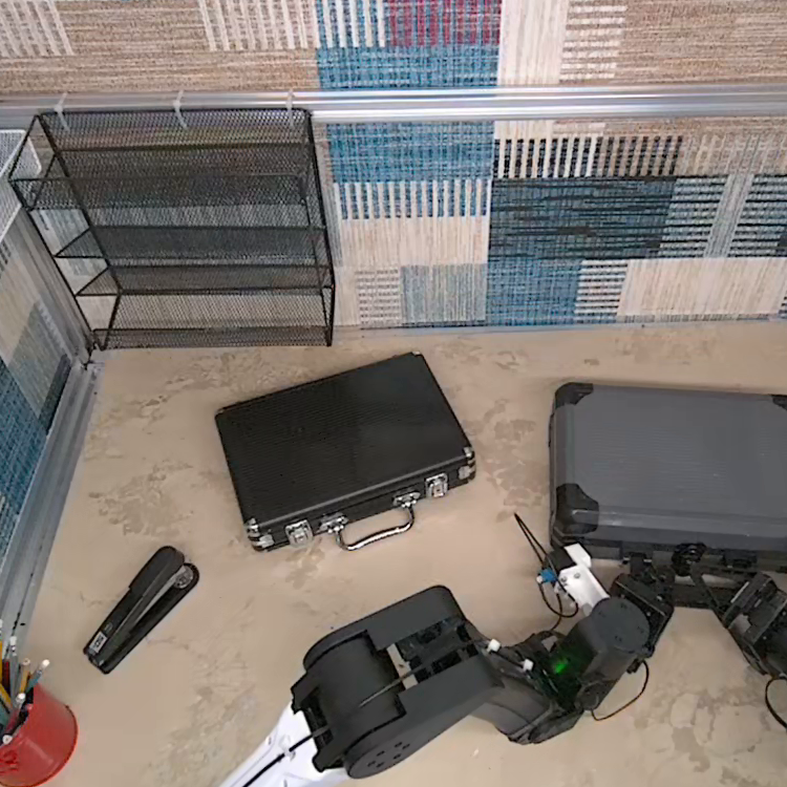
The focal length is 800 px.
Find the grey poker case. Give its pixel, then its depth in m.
(729, 476), 0.938 m
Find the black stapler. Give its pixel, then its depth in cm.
(157, 591), 92.3 cm
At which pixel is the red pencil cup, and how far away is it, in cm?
(41, 734), 86.5 cm
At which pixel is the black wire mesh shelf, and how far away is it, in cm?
(165, 229), 111.3 cm
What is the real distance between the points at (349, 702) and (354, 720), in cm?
1.2
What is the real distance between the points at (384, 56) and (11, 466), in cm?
72.1
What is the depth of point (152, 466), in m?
1.080
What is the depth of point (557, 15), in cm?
89.3
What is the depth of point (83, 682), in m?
0.896
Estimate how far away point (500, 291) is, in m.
1.221
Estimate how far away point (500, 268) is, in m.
1.194
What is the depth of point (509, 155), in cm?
104.4
